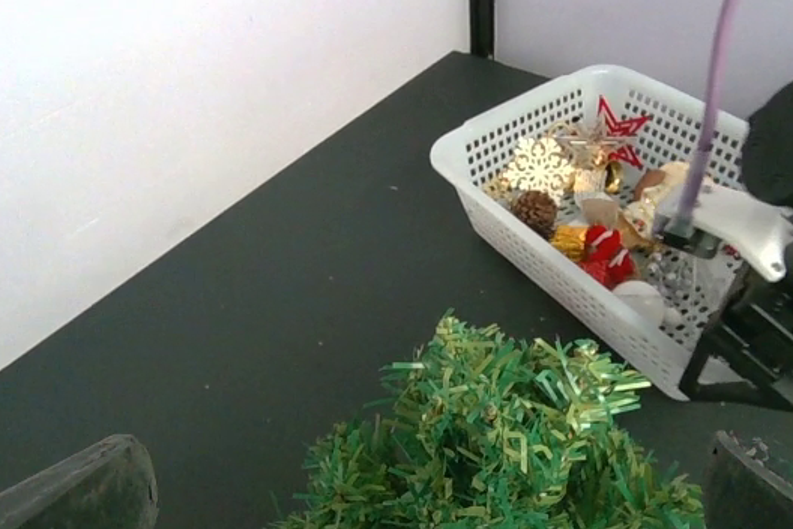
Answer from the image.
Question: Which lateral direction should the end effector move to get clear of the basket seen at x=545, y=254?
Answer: left

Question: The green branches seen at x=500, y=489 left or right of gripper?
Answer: right

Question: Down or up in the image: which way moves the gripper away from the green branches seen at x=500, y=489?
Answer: up

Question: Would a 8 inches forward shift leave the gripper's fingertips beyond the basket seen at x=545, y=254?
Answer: no

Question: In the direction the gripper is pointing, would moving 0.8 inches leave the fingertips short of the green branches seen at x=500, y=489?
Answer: yes

